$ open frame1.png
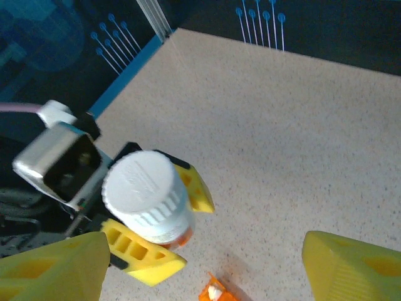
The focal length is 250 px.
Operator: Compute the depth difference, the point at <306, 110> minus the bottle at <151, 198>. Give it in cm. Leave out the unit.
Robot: 36.3
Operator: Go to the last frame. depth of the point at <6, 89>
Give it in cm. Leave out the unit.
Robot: 58.1
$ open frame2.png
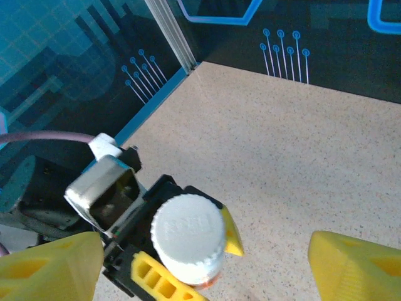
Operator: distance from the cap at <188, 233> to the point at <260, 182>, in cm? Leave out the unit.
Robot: 37.5
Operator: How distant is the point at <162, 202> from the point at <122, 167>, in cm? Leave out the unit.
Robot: 6.3
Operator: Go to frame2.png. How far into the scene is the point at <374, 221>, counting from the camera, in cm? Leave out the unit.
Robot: 37.4
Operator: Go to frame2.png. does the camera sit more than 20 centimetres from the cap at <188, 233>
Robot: no
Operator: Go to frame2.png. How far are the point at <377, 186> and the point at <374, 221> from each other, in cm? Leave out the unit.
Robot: 6.2
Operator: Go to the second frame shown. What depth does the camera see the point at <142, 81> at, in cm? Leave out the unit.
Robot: 78.2
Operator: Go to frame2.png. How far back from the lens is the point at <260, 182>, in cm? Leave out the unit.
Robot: 48.8
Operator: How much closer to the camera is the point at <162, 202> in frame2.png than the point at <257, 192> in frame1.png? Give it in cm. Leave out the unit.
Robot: 22.7
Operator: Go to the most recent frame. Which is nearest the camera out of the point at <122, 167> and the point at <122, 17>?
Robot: point at <122, 167>
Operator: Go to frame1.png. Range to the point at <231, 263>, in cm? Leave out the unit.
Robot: 40.6
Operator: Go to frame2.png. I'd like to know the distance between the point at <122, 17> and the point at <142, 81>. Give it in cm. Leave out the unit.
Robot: 18.6
